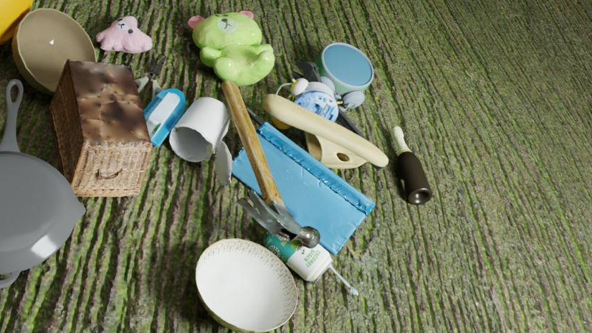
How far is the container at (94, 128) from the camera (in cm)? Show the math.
Edges: (88, 61), (113, 197)
Physical span across the view ≈ 20.9 cm
Apparent span = √((113 - 88)² + (197 - 61)²) = 138 px
Focal length ≈ 660 px
Depth = focal length · physical span / apparent span = 660 · 20.9 / 138 = 100.0 cm
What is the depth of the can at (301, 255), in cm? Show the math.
Edges: (266, 234), (317, 279)
Physical span across the view ≈ 10.3 cm
Apparent span = √((317 - 266)² + (279 - 234)²) = 68 px
Depth = focal length · physical span / apparent span = 660 · 10.3 / 68 = 100.0 cm
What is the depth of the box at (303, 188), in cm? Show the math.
Edges: (241, 149), (351, 235)
Physical span across the view ≈ 23.6 cm
Apparent span = √((351 - 241)² + (235 - 149)²) = 140 px
Depth = focal length · physical span / apparent span = 660 · 23.6 / 140 = 111.3 cm
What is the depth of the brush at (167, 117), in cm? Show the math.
Edges: (183, 93), (151, 142)
Physical span across the view ≈ 9.7 cm
Apparent span = √((183 - 151)² + (142 - 93)²) = 59 px
Depth = focal length · physical span / apparent span = 660 · 9.7 / 59 = 108.5 cm
